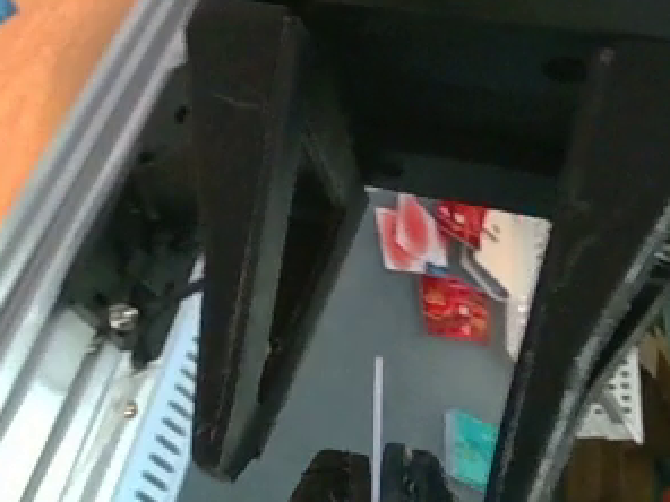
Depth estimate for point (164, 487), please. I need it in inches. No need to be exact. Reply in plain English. Close to 20in.
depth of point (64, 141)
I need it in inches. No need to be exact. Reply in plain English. Looks like 20in.
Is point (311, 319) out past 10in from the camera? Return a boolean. false
